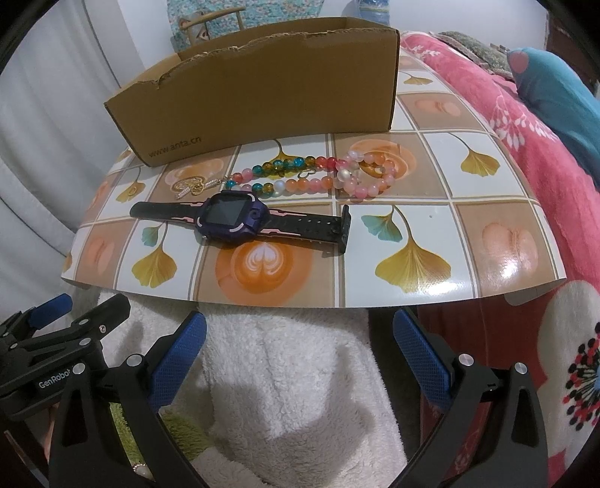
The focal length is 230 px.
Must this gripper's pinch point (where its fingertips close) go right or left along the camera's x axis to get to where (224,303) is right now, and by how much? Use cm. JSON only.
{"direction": "left", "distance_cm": 4.8}

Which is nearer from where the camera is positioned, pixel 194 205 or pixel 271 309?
pixel 271 309

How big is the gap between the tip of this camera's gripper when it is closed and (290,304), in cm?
0.8

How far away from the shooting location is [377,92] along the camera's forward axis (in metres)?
0.169

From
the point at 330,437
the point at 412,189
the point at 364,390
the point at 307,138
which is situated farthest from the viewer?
the point at 307,138

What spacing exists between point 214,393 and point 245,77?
249 mm

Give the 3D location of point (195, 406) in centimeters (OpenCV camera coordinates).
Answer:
(-7.3, 11.4, 12.6)

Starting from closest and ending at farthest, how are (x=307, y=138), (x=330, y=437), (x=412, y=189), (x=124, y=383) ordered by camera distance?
(x=124, y=383)
(x=330, y=437)
(x=412, y=189)
(x=307, y=138)

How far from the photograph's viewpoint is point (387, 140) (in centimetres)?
19.9

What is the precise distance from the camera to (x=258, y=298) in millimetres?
140

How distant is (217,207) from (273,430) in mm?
162

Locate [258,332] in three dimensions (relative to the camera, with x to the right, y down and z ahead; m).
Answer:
(-0.025, 0.055, 0.142)

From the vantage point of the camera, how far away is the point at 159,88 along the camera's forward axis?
148 mm

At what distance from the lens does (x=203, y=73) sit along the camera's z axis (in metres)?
0.146

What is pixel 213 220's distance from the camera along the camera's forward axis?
15.8 cm

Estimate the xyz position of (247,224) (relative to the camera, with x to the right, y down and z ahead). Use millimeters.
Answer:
(-33, -16, 151)

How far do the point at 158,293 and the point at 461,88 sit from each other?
53.0 cm

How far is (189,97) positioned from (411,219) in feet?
0.720

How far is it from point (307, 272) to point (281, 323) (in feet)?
0.121

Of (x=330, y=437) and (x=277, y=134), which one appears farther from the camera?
(x=277, y=134)

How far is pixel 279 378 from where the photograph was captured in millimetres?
130

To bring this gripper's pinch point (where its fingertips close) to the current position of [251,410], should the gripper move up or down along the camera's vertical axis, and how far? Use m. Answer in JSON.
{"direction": "down", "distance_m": 0.070}

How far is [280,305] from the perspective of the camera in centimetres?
13.6

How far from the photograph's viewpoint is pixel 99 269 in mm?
174

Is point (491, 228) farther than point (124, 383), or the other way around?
point (491, 228)

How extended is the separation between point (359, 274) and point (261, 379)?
3.62 inches

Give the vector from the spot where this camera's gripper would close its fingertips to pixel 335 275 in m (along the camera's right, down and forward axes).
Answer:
(0.022, -0.020, 0.011)
